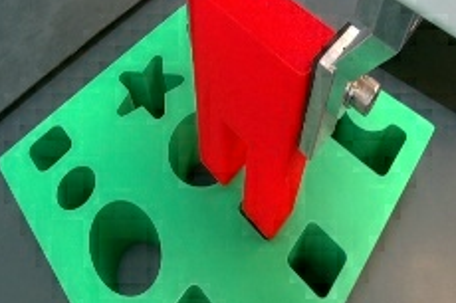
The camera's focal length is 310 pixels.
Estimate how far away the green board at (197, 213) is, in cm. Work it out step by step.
Physical span ~ 24.0 cm
Edges: (35, 130), (348, 292)
Span in the image = sqrt((348 - 35)**2 + (292 - 130)**2) = 352 px
Depth = focal length * physical span / span in the image = 310 * 24.0 / 352 = 21.1 cm
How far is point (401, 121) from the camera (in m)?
0.23
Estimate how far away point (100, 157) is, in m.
0.23
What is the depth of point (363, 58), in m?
0.10
